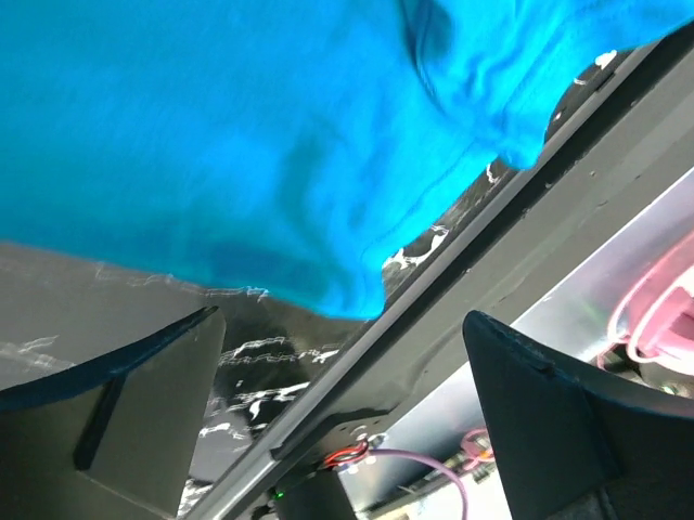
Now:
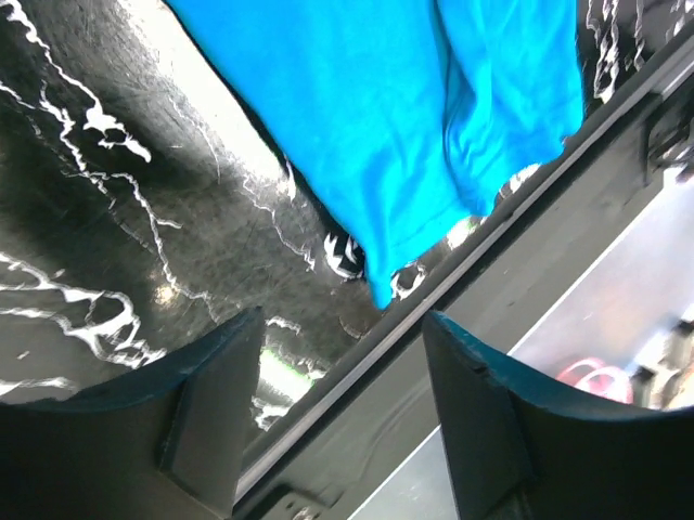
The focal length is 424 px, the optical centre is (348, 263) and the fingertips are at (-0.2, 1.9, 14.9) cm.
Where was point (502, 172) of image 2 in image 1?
[562, 72]
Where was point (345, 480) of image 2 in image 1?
[399, 396]
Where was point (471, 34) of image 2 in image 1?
out of view
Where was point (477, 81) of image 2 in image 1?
out of view
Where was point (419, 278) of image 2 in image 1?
[438, 238]
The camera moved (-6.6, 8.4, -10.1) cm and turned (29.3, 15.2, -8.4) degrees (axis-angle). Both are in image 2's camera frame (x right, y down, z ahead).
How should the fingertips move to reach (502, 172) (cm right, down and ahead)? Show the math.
Match in image 1: (562, 72)
Lens distortion: small
Without the rotation = (562, 72) rotated by (-29.3, -15.2, 8.4) degrees = (431, 327)
Shift in y = 327 − 172 = 155 px
Pixels from centre = 327 − 263 = 64 px
Depth = (focal length × move down − pixels from centre × move ahead) ÷ shift = (424 × 8.4 − 64 × (-10.1)) ÷ 155 = (3561.6 − (-646.4)) ÷ 155 = 4208 ÷ 155 = 27.1 cm
Right of the camera = (x − centre x) × depth ÷ focal length = (502 − 348) × 27.1 ÷ 424 = 9.8 cm
Down from the camera = (y − centre y) × depth ÷ focal length = (172 − 263) × 27.1 ÷ 424 = -5.8 cm
From the fingertips = (right, down, depth) − fingertips = (9.8, -5.8, 27.1) − (-0.2, 1.9, 14.9) = (10.0, -7.7, 12.2) cm
If I closed now, would that point be between the fingertips? no
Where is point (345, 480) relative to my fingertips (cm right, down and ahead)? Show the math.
Match in image 1: (399, 396)
Lens distortion: small
Without the rotation = (399, 396) rotated by (-29.3, -15.2, 8.4) degrees = (232, 717)
Shift in y = 717 − 480 = 237 px
Pixels from centre = 717 − 263 = 454 px
Depth = (focal length × move down − pixels from centre × move ahead) ÷ shift = (424 × 8.4 − 454 × (-10.1)) ÷ 237 = (3561.6 − (-4585.4)) ÷ 237 = 8147 ÷ 237 = 34.4 cm
Right of the camera = (x − centre x) × depth ÷ focal length = (345 − 348) × 34.4 ÷ 424 = -0.2 cm
Down from the camera = (y − centre y) × depth ÷ focal length = (480 − 263) × 34.4 ÷ 424 = 17.6 cm
From the fingertips = (right, down, depth) − fingertips = (-0.2, 17.6, 34.4) − (-0.2, 1.9, 14.9) = (0.0, 15.7, 19.5) cm
If I closed now, would that point be between the fingertips? no
